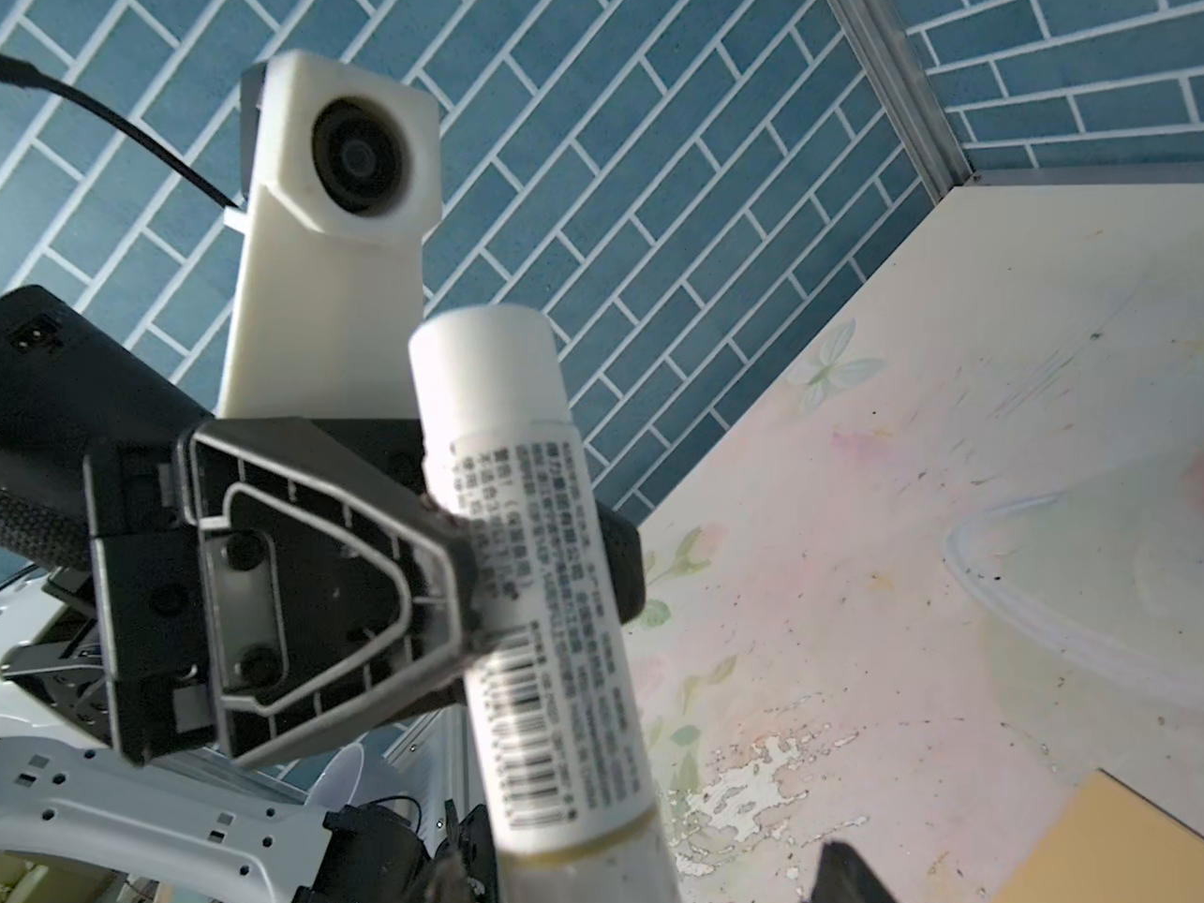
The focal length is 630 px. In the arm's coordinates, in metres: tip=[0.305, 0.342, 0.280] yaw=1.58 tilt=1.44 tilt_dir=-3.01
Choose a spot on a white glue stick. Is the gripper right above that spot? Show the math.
White glue stick: pixel (545, 657)
Spot straight below the gripper: (625, 879)
Offset right in the image ~ 0.010 m, after correcting for the viewing angle (in raw pixels, the point is left of the landing spot)
Offset up in the image ~ 0.015 m
Image right, in the arm's axes = (cos(yaw), sin(yaw)) = (cos(1.58), sin(1.58)) = (-0.009, 1.000)
Image up, in the arm's axes = (-sin(yaw), cos(yaw)) = (-1.000, -0.009)
Move = offset right * image right + offset up * image up = 0.010 * (-0.009, 1.000) + 0.015 * (-1.000, -0.009) = (-0.015, 0.010) m
Goal = tip + move = (0.305, 0.342) + (-0.015, 0.010) = (0.290, 0.352) m
Distance to move = sqrt((-0.015)**2 + 0.010**2) = 0.018 m
Lined up (within 0.02 m)? 0.018 < 0.02, so yes
